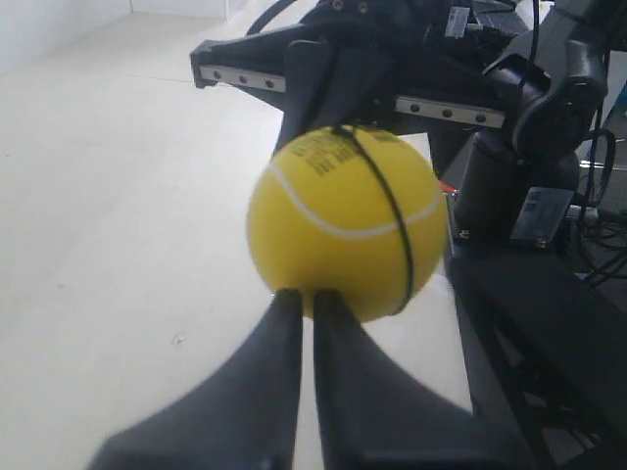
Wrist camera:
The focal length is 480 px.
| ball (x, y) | [343, 219] |
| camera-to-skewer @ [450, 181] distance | Not in frame |
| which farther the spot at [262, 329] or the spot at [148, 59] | The spot at [148, 59] |
